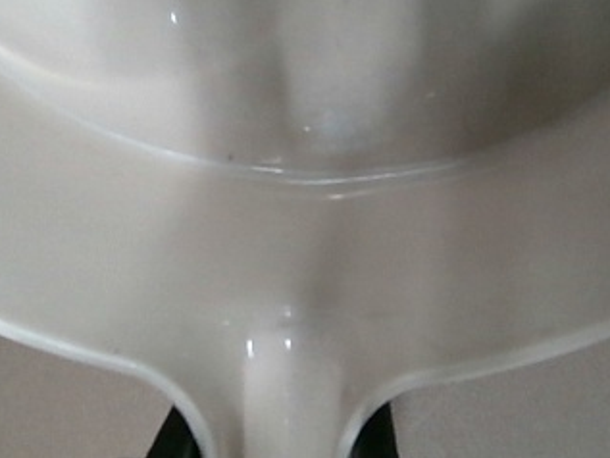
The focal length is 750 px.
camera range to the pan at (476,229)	17 centimeters.
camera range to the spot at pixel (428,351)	15 centimeters.
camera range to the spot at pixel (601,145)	17 centimeters.
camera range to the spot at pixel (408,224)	18 centimeters.
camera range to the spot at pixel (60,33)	18 centimeters.
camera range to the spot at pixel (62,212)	17 centimeters.
